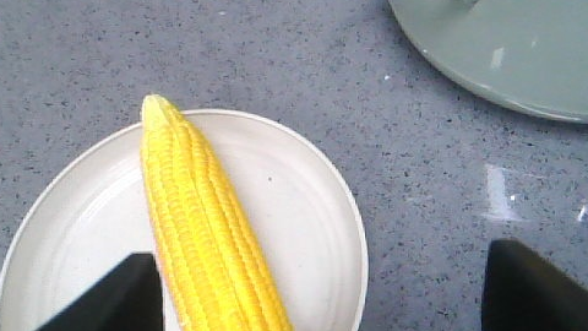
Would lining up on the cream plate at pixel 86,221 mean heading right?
no
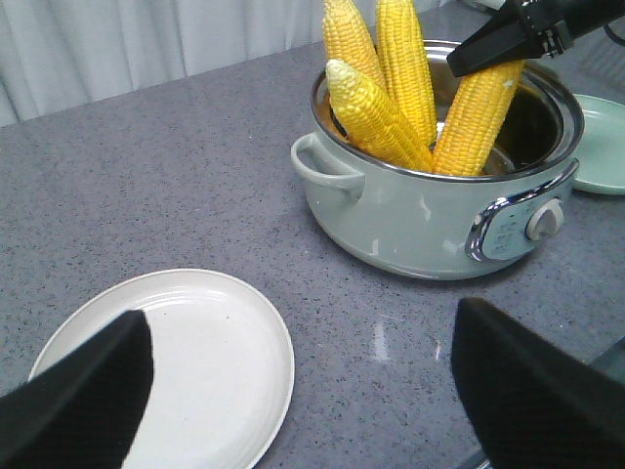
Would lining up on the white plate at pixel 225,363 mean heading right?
no
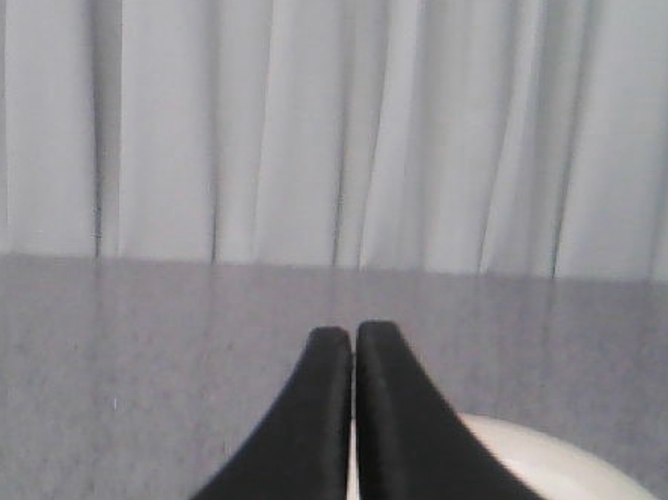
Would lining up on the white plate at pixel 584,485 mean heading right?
yes
